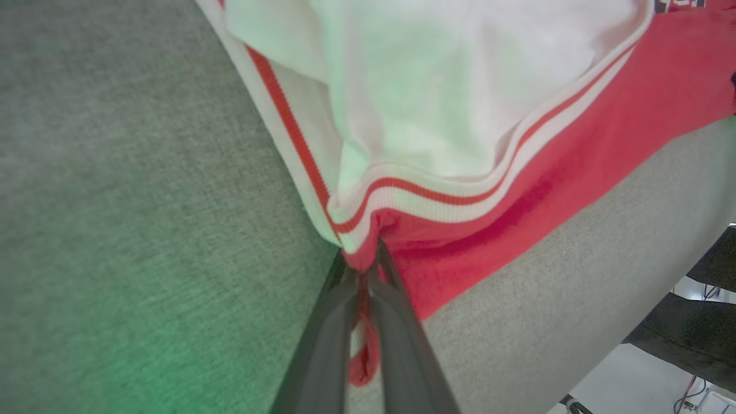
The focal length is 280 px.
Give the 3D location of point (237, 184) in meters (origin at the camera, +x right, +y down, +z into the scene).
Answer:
(-0.033, -0.002, 0.070)

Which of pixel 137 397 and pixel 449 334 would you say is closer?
pixel 137 397

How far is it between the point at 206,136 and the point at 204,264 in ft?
0.10

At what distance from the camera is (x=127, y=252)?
6.4 centimetres

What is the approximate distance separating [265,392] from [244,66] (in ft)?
0.30

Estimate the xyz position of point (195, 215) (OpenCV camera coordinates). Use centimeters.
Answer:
(-4.2, 0.6, 6.8)

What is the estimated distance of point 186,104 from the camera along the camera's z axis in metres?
0.07

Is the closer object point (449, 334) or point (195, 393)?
point (195, 393)

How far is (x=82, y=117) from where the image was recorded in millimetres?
59

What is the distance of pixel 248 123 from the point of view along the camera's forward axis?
2.75 inches

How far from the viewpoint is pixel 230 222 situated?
0.232 feet

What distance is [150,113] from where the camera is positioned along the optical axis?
0.206 ft

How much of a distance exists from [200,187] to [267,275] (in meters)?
0.03

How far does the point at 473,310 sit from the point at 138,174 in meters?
0.12

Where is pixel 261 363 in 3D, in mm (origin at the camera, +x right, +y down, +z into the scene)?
(-30, 49, 78)

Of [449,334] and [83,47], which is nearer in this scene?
[83,47]

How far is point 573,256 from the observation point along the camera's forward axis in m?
0.12

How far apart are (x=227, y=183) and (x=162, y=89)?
0.083 feet

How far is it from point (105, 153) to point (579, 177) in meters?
0.16

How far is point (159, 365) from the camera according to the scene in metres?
0.07

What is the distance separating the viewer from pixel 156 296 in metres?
0.07
